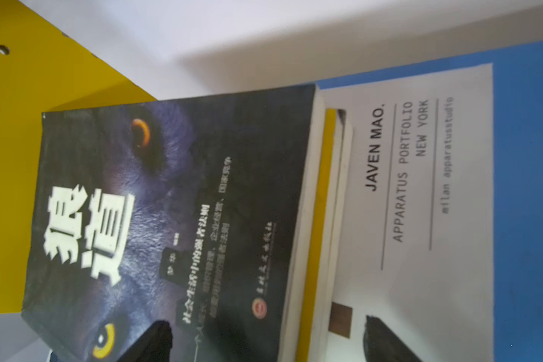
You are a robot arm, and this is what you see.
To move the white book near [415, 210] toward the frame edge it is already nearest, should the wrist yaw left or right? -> left
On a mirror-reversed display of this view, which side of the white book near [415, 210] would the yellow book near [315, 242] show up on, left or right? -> right
